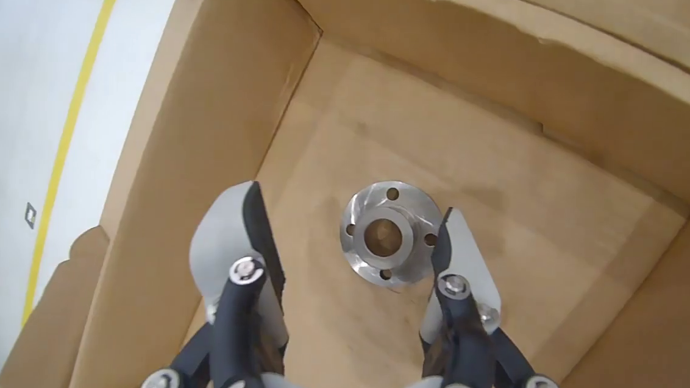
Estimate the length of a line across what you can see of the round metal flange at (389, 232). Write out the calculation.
Physical size ~ 5.6 cm
Endpoints: (379, 284), (399, 181)
Size in pixels = sqrt((399 - 379)**2 + (284 - 181)**2) = 105 px
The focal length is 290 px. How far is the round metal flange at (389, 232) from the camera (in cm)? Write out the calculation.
Depth = focal length * physical size / size in pixels = 290 * 5.6 / 105 = 15.5 cm
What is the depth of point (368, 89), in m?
0.159
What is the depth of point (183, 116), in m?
0.140
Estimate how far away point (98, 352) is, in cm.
17.6
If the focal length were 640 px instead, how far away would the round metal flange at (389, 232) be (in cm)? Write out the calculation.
Depth = focal length * physical size / size in pixels = 640 * 5.6 / 105 = 34.1 cm
